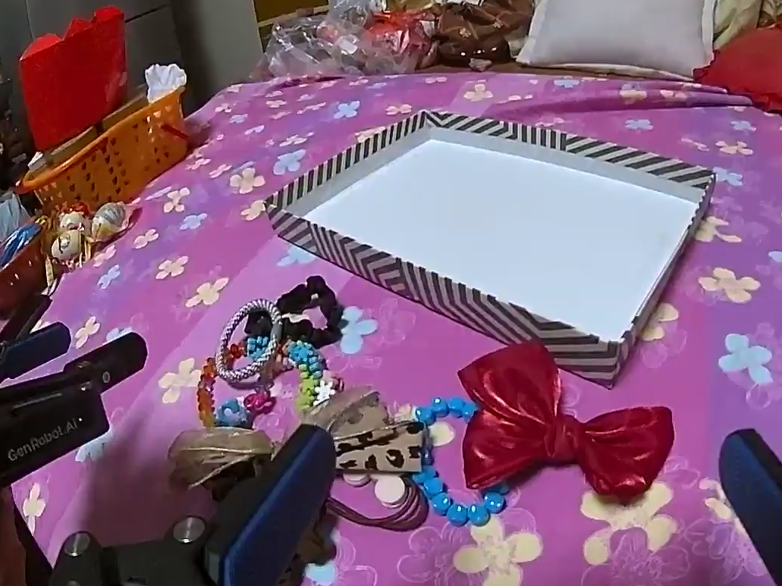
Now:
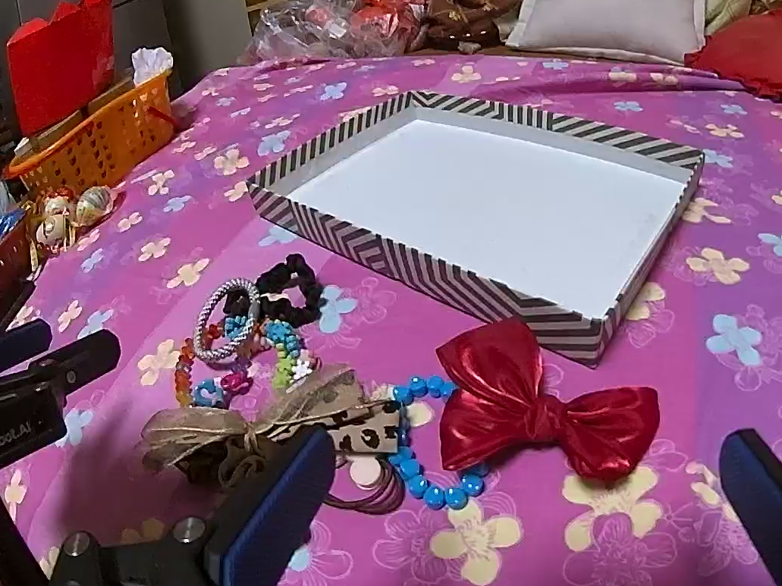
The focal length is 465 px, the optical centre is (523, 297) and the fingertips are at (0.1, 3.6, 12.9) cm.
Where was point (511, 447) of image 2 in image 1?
[531, 466]
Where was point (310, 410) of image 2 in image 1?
[336, 431]
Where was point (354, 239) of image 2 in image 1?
[374, 262]
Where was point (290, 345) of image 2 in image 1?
[312, 366]
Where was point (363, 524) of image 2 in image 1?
[388, 541]
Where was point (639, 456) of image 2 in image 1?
[654, 473]
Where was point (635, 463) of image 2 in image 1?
[651, 480]
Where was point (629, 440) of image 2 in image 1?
[645, 457]
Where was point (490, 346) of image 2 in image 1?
[510, 368]
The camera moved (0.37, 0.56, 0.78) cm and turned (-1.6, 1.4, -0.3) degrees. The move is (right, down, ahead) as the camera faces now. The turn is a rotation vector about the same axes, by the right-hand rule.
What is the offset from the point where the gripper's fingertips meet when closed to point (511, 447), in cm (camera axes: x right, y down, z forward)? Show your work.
Same point in image 1: (531, 466)
Lens distortion: small
Corrected for the turn = (531, 466) rotated by (1.6, -1.4, 0.3) degrees = (519, 451)
Shift in x = 519 - 511 = 8 px, too small to triangulate
Depth by eye ~ 20.9 cm
Right of the camera ~ -0.6 cm
Down from the camera ~ 7.0 cm
From the fingertips = (right, down, depth) - fingertips = (-0.6, 7.0, 20.9) - (0.1, 3.6, 12.9) = (-0.7, 3.4, 8.0) cm
If I closed now, would that point be between the fingertips? no
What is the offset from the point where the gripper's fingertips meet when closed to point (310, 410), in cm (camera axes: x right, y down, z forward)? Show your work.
Same point in image 1: (336, 431)
Lens distortion: too large to triangulate
Depth by eye ~ 19.1 cm
Right of the camera ~ -9.6 cm
Down from the camera ~ 5.1 cm
From the fingertips = (right, down, depth) - fingertips = (-9.6, 5.1, 19.1) - (0.1, 3.6, 12.9) = (-9.7, 1.5, 6.2) cm
If I closed now, would that point be between the fingertips? no
